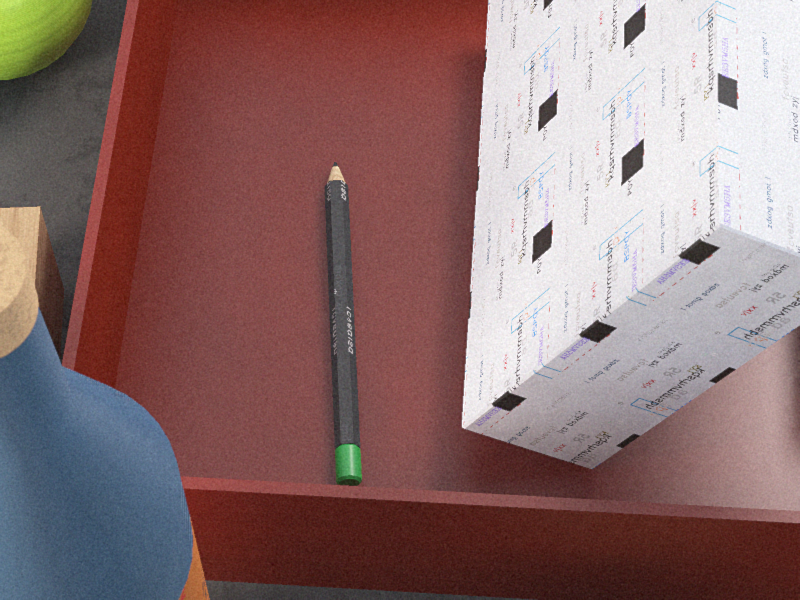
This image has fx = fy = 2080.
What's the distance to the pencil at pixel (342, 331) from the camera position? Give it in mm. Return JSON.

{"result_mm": 804}

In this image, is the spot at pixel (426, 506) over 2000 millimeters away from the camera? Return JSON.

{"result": false}

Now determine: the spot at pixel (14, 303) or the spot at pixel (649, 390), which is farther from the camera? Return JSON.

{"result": "spot at pixel (649, 390)"}

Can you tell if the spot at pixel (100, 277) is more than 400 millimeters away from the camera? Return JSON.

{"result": true}

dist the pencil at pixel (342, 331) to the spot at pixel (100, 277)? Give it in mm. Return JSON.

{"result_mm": 99}

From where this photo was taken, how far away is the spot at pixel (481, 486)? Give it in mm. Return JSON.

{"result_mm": 778}

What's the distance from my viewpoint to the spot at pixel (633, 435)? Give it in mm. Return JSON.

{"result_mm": 755}

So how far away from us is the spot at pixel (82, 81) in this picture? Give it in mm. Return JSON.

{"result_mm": 885}

